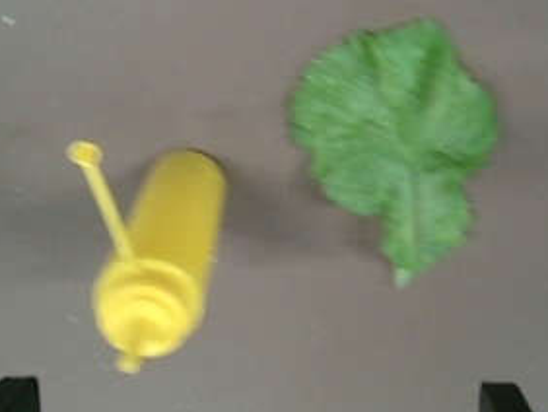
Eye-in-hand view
(1) what is distance of pixel [342, 150] to the camera
Report lengths in cm. Number only.
Solution: 45.0
(2) Would you say pixel [298, 319] lies more than 70 cm from where the camera is?
Solution: No
(3) Order pixel [68, 360] and pixel [498, 39] by distance to the camera: which is closest?
Solution: pixel [498, 39]
(4) What distance is pixel [535, 267] from the camera at? Report lengths in cm. Number only.
Solution: 49.5
